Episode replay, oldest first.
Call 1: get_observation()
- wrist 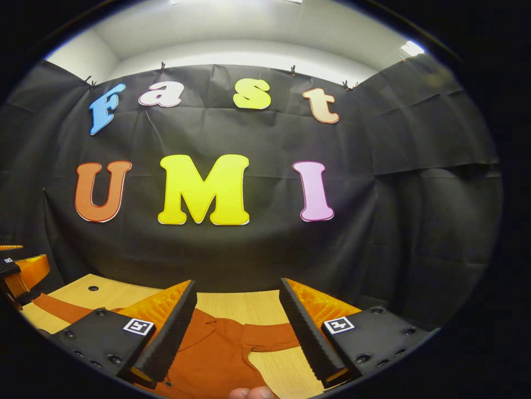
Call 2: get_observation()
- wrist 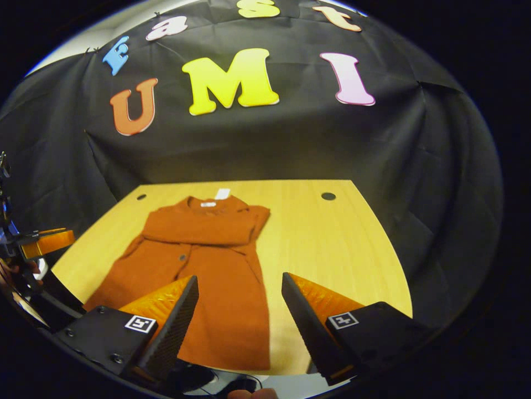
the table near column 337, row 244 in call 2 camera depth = 41.9 centimeters
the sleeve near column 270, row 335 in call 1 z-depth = 37.0 centimeters
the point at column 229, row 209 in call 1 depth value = 67.9 centimeters
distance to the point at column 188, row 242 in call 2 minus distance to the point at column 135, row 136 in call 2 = -23.2 centimeters
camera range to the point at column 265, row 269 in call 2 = 36.8 centimeters
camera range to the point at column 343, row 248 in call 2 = 40.5 centimeters
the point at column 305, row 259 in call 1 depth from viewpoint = 76.9 centimeters
